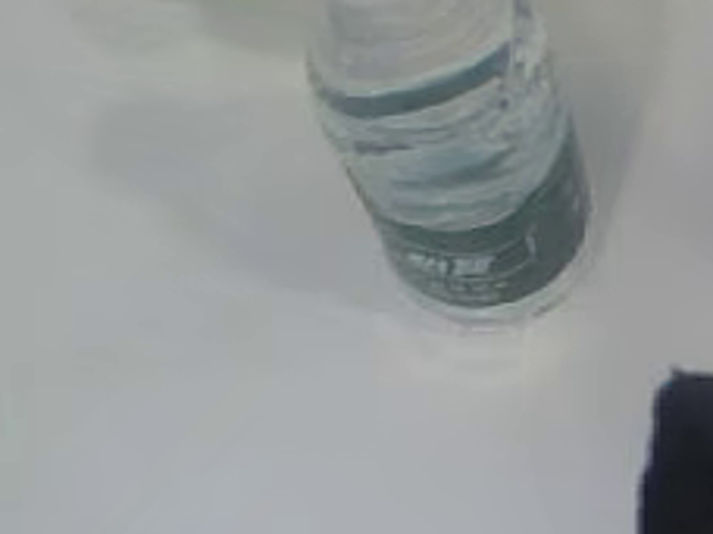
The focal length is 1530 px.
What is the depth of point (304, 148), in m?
0.489
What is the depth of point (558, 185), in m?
0.385
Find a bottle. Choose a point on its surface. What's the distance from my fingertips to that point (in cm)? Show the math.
Where the fingertips would meet: at (304, 491), depth: about 12.0 cm
Bottle: at (429, 51), depth: about 32.6 cm
Forward = object depth - fingertip depth = 32.6 - 12.0 = 20.6 cm
Right of the fingertips: about 3.1 cm
Down from the fingertips: about -3.9 cm
Straight-line distance = sqrt(forward^2 + right^2 + down^2) = sqrt(20.6^2 + 3.1^2 + (-3.9)^2) = 21.2 cm
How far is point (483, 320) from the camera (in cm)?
42.9
